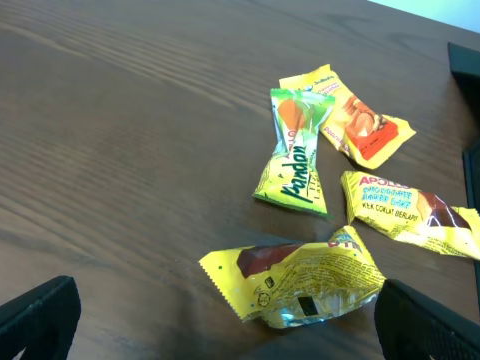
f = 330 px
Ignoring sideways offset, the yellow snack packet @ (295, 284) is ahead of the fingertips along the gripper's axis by 0.067 m.
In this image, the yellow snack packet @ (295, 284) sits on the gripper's right.
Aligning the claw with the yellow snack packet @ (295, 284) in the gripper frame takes 0.040 m right and 0.060 m down.
